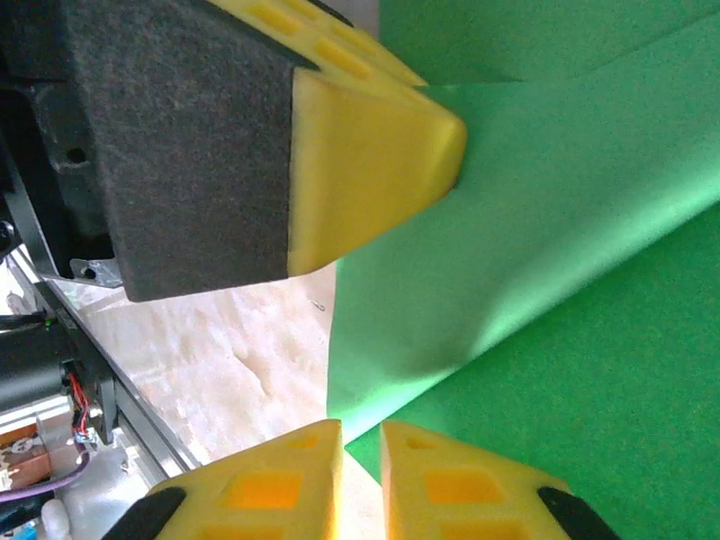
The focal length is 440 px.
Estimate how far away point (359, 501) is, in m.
0.141
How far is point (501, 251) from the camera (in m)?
0.091
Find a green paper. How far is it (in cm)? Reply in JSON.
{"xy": [586, 168], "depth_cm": 7.7}
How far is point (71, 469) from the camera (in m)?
0.563
